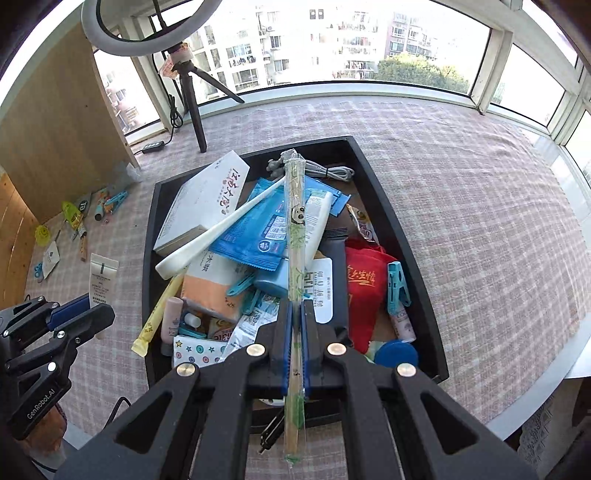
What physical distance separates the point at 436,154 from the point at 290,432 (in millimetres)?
476

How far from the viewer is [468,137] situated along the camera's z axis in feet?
1.258

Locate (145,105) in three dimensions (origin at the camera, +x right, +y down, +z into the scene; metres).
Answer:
(-0.379, -0.353, 0.397)

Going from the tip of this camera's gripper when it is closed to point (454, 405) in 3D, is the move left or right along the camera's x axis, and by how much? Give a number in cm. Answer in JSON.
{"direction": "right", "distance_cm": 4.8}

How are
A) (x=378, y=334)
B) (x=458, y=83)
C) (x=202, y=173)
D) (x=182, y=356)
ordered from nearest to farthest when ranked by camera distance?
(x=182, y=356) < (x=378, y=334) < (x=202, y=173) < (x=458, y=83)

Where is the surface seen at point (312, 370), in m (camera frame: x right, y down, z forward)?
(0.006, 0.043, 0.070)

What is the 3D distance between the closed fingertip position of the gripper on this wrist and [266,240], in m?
0.099

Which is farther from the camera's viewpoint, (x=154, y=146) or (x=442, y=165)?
(x=154, y=146)

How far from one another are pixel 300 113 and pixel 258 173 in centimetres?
20.3

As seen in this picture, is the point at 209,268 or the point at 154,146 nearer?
the point at 209,268

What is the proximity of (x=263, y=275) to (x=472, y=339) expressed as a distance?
11.23 inches

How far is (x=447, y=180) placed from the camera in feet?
1.079

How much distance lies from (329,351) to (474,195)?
0.411 m

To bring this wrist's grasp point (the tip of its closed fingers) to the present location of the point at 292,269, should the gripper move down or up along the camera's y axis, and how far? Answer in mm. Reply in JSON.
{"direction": "up", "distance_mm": 23}

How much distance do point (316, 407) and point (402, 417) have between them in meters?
0.178

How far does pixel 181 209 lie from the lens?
0.260 m

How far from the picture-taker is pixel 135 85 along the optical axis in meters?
0.336

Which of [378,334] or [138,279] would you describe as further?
[138,279]

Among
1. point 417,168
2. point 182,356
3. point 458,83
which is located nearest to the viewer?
point 182,356

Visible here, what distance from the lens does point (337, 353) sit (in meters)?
0.076

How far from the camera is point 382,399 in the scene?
63 millimetres

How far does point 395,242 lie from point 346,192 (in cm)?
11.6

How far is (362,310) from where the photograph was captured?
21.5cm

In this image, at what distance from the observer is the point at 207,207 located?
21.5 centimetres

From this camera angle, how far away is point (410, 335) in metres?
0.215

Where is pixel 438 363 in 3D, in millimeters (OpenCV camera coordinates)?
(144, 119, 175)

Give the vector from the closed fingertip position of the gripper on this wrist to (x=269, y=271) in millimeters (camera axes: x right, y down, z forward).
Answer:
(-24, -14, 72)
